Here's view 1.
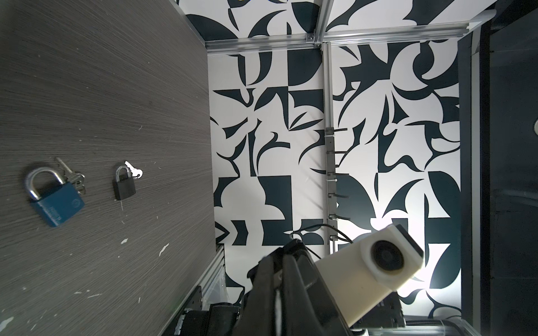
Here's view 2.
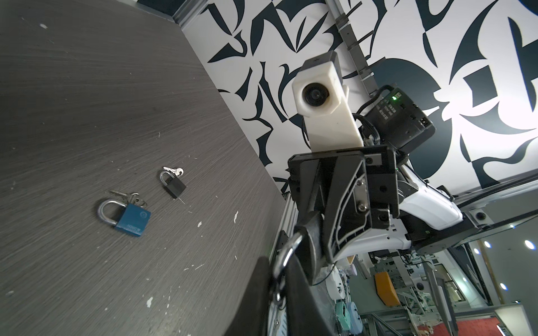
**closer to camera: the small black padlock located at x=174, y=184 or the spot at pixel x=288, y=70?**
small black padlock located at x=174, y=184

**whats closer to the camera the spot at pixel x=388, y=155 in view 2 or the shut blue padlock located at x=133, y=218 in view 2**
spot at pixel x=388, y=155 in view 2

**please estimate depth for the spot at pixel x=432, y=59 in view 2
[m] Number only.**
0.556

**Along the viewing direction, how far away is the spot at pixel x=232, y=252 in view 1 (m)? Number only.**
0.771

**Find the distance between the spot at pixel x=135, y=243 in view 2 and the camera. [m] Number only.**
0.277

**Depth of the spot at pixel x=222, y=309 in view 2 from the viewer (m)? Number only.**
0.348

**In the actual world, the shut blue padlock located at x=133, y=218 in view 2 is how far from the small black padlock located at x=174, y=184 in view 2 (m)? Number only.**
0.091

